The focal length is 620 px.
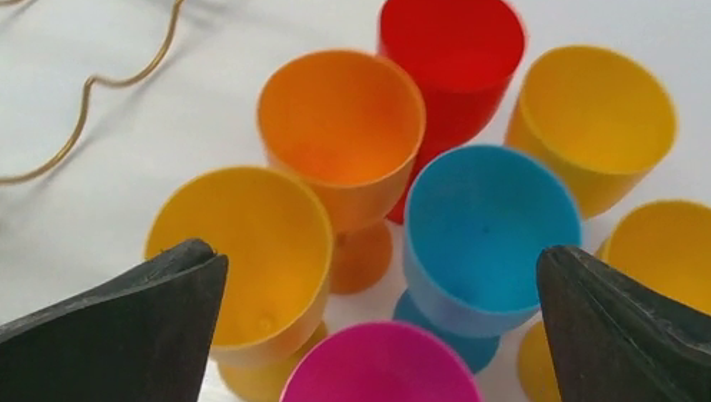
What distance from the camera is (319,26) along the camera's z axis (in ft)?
1.815

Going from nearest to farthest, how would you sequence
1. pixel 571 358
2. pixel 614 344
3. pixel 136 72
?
1. pixel 614 344
2. pixel 571 358
3. pixel 136 72

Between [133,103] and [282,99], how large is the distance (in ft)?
0.773

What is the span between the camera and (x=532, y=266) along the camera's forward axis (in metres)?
0.306

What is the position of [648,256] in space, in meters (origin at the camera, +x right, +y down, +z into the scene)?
(0.144, 0.027, 0.296)

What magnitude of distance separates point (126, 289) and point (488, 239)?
0.804ft

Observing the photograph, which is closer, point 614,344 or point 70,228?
point 614,344

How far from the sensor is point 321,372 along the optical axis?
0.275 metres

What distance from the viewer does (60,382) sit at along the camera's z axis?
8.1 centimetres

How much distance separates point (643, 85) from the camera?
32.8cm

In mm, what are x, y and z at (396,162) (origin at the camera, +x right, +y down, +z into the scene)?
(23, -22, 341)

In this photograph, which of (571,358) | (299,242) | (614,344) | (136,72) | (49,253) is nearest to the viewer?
(614,344)

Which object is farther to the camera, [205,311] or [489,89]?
[489,89]

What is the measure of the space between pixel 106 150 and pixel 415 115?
0.284 metres

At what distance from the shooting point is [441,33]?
1.177 feet

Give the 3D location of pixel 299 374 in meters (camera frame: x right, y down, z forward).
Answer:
(-0.023, 0.073, 0.263)

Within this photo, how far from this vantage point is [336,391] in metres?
0.288

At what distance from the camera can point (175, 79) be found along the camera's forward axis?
1.707ft

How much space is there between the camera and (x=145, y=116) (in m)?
0.502

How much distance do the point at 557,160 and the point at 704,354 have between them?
0.230 m

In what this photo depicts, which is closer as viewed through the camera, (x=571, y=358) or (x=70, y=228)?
(x=571, y=358)

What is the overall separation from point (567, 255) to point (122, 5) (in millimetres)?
531

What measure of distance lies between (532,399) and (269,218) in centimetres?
22.2
